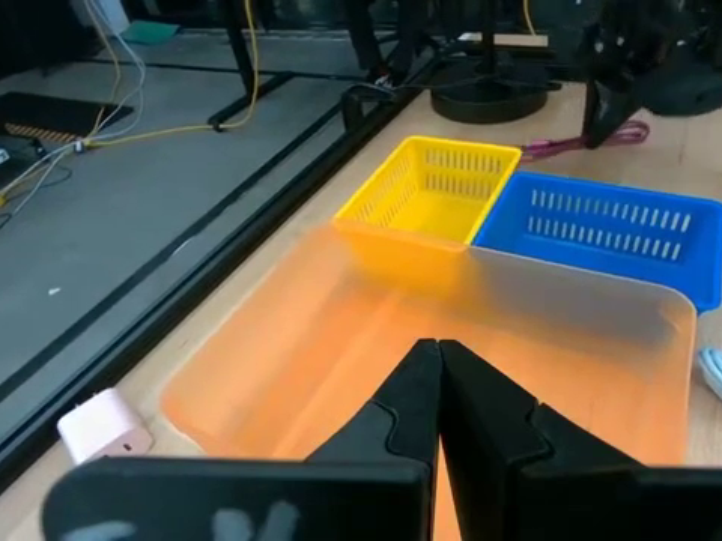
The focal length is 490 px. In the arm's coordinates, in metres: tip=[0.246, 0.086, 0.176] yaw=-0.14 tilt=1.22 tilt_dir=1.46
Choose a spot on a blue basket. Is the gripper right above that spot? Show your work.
Blue basket: pixel (614, 230)
Where the gripper would land: below the picture
Offset right in the picture ~ 0.164 m
Offset up in the picture ~ 0.249 m
Picture right, in the arm's axes = (cos(yaw), sin(yaw)) = (cos(-0.14), sin(-0.14)) = (0.990, -0.140)
Picture up, in the arm's axes = (-sin(yaw), cos(yaw)) = (0.140, 0.990)
Move = offset right * picture right + offset up * picture up = 0.164 * (0.990, -0.140) + 0.249 * (0.140, 0.990) = (0.197, 0.224) m
Goal = tip + move = (0.246, 0.086) + (0.197, 0.224) = (0.443, 0.310) m
Length of the move = sqrt(0.197**2 + 0.224**2) = 0.298 m
Lined up (within 0.02 m)? 0.298 >= 0.02, so no
